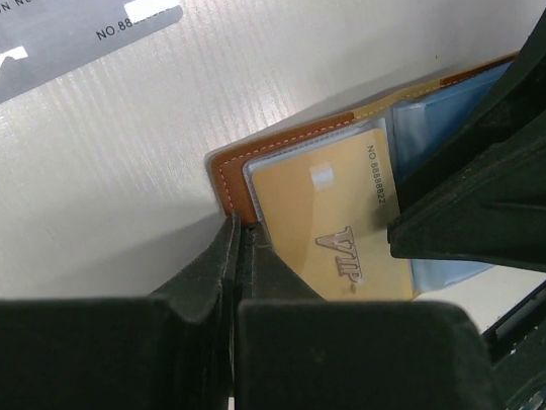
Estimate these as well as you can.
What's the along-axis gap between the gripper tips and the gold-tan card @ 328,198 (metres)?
0.013 metres
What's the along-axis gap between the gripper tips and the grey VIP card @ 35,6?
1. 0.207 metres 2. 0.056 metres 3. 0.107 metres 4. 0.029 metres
4
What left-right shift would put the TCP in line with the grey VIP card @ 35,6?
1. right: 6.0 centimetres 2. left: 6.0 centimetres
2
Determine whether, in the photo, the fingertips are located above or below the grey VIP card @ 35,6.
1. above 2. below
2
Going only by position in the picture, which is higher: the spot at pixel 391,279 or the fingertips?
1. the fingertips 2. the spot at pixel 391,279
1
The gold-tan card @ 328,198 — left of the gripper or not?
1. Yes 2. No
2
